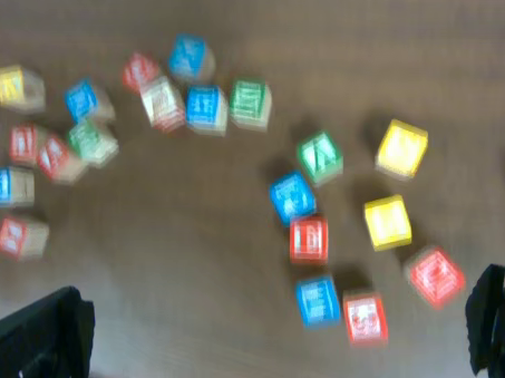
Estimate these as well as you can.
Measured across, the blue-faced cube at (316,293) comes to 3.1 centimeters.
The distance from the camera to the block at (402,148) is 29.4 centimeters.
